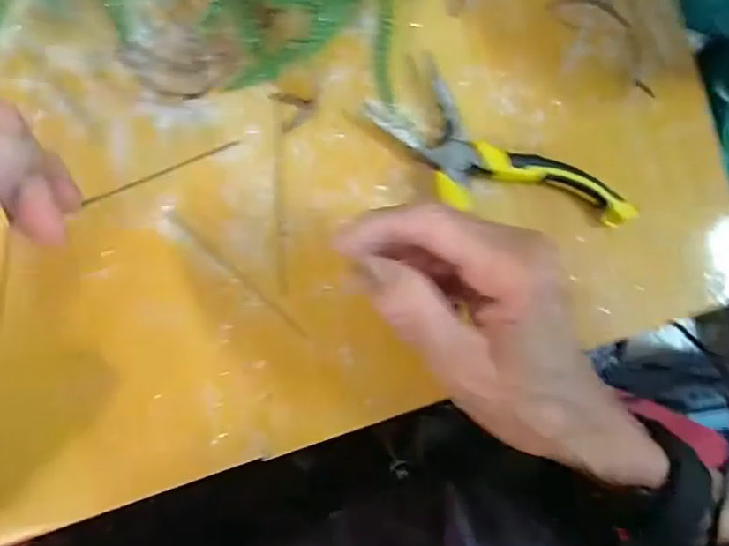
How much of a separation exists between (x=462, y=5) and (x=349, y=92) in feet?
0.257

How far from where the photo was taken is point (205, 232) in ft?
0.985

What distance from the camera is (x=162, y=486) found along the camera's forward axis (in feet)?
0.977

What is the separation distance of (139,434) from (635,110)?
0.314 metres

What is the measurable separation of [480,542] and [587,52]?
0.270m

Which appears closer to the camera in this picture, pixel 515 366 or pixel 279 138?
pixel 515 366

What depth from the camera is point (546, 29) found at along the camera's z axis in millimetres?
318

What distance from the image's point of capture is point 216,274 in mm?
302

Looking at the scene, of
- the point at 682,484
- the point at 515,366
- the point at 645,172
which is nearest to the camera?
the point at 515,366

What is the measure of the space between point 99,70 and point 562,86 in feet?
0.790

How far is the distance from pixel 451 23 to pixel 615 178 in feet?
0.412

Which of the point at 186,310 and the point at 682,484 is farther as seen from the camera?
the point at 186,310

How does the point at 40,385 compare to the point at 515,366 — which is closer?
the point at 515,366

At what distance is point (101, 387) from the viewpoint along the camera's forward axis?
0.976 feet

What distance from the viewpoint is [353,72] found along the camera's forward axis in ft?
1.012

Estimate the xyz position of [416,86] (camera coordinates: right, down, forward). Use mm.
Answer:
(28, -100, 313)

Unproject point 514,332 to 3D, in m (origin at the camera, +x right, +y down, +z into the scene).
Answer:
(0.055, 0.022, 0.217)

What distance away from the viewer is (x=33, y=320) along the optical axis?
0.294m

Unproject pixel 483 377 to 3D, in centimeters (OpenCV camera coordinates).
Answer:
(4.4, 3.9, 22.0)

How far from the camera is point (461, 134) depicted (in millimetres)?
310

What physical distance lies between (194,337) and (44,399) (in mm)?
73

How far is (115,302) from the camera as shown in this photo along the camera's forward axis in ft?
0.980

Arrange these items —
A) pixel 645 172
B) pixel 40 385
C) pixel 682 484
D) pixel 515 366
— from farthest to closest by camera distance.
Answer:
pixel 645 172
pixel 40 385
pixel 682 484
pixel 515 366
